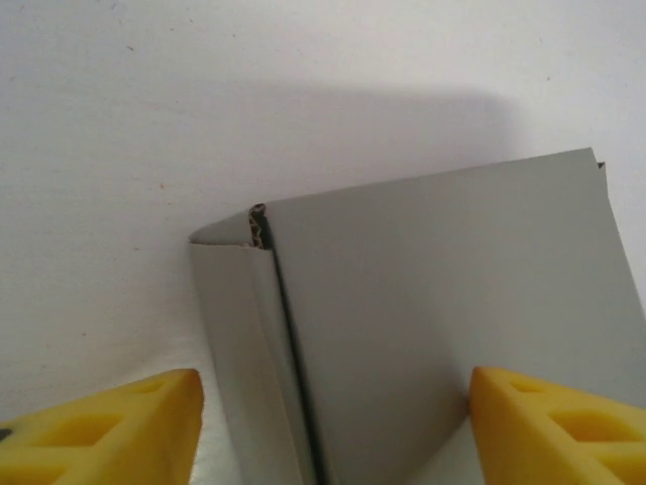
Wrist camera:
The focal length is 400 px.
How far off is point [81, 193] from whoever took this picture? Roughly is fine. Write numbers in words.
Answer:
Nine centimetres.
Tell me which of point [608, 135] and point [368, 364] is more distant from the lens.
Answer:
Point [608, 135].
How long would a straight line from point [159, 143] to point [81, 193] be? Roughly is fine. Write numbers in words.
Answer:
Two centimetres.
